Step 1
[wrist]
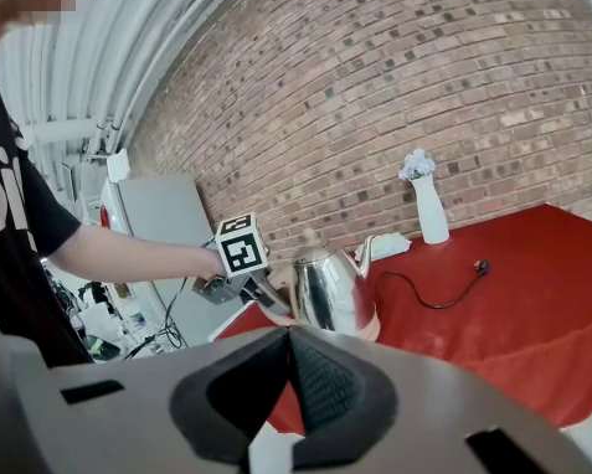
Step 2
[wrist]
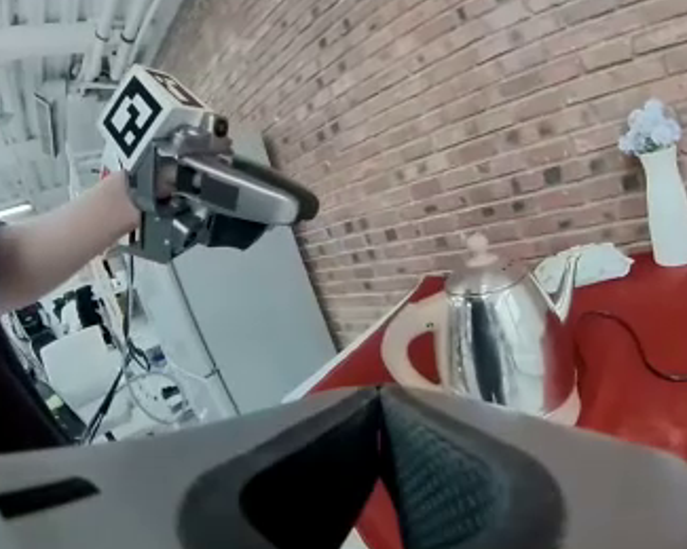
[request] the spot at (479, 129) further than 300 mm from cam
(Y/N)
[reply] Y.
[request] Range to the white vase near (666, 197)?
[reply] ~433 mm.
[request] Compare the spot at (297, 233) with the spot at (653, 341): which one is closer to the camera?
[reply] The spot at (653, 341).
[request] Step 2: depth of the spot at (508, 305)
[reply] ~298 mm.
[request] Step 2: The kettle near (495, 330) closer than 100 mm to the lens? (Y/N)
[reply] N.
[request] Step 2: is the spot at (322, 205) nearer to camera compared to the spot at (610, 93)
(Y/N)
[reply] N.
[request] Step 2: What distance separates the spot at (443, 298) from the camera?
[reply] ~342 mm.
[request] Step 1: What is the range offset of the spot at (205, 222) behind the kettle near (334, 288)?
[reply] ~894 mm.
